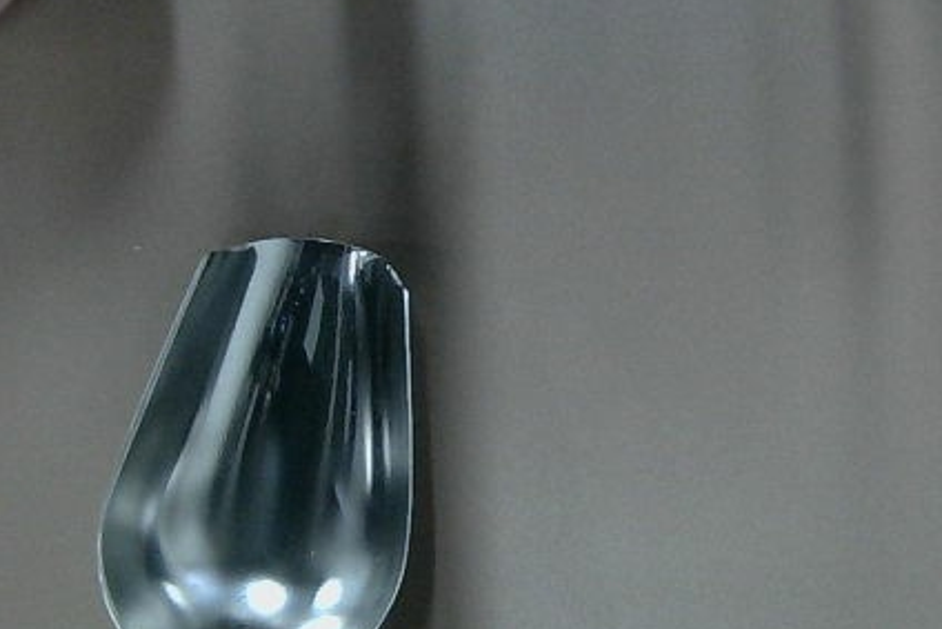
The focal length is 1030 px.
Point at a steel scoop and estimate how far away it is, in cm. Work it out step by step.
Location: (265, 485)
Edges: (98, 572), (412, 572)
Size in the image = 412 - 98 = 314 px
Actual size ~ 9.7 cm
Depth = focal length * actual size / size in the image = 1030 * 9.7 / 314 = 31.8 cm
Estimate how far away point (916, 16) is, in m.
0.341
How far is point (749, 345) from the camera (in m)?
0.349
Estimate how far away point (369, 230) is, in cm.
35.3
